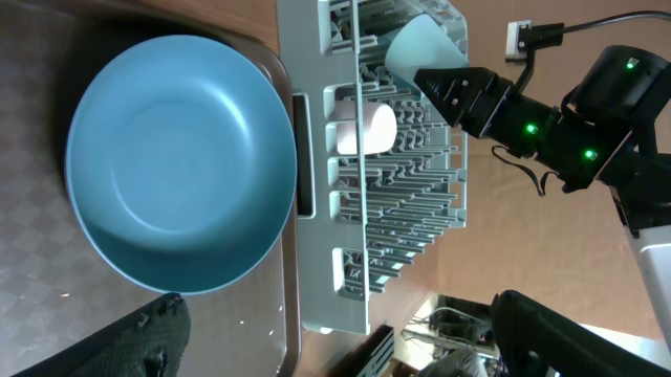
> Is the blue plate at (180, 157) positioned less than 10cm from the arm's fingertips? Yes or no?
No.
